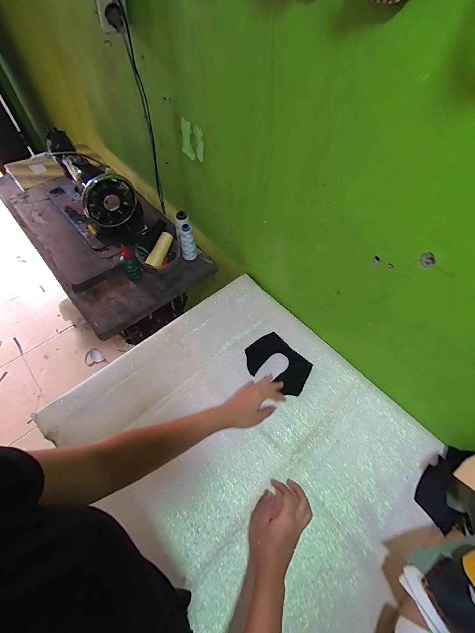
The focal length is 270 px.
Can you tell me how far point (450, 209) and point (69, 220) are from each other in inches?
39.60

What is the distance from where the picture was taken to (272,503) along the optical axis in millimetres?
466

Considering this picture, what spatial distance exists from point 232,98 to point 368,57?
281 millimetres

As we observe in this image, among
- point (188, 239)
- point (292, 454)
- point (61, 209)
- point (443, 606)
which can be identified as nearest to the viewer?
point (443, 606)

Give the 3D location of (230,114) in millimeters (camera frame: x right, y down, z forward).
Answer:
(-14, -404, 547)

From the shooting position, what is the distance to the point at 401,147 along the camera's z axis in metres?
0.347

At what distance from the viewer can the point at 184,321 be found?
715mm

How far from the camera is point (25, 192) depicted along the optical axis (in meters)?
0.979

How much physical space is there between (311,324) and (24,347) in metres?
1.547

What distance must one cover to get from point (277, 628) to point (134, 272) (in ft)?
2.451

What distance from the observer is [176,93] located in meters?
0.641

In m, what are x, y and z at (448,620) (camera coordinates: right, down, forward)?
(0.267, 0.385, 0.346)

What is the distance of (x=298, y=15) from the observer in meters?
0.349

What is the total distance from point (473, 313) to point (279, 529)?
429 mm

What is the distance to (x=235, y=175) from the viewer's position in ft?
2.038

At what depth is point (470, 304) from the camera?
385 mm

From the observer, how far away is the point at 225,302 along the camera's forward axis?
0.751 metres

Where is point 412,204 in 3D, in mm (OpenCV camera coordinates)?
(240, -153, 374)

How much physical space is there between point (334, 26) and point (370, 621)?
2.771ft

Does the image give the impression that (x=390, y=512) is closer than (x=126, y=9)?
Yes

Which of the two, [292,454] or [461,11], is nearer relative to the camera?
[461,11]

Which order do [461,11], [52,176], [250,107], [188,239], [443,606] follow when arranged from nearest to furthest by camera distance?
[461,11]
[443,606]
[250,107]
[188,239]
[52,176]

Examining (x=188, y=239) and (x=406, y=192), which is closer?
(x=406, y=192)
